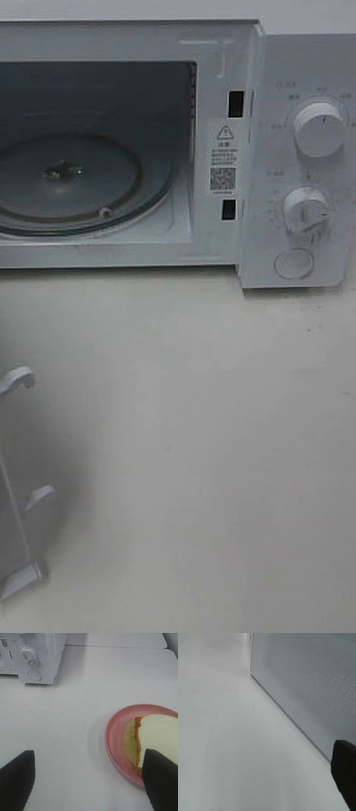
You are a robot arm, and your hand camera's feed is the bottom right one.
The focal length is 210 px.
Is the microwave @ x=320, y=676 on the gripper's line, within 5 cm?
No.

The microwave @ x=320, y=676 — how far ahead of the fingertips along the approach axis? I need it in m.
Close to 0.233 m.

